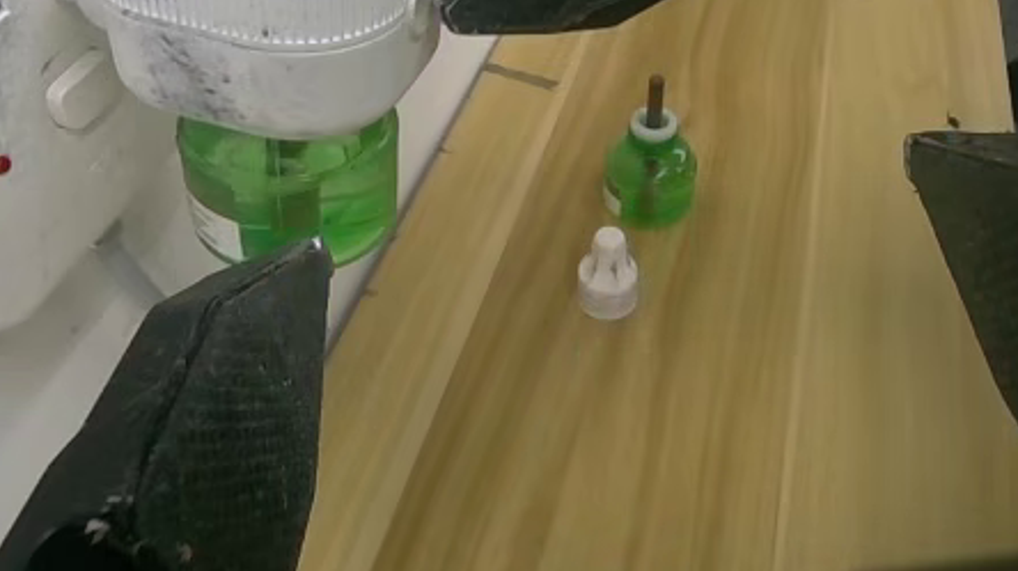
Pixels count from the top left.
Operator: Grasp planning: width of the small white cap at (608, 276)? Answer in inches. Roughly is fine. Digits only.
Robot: 1
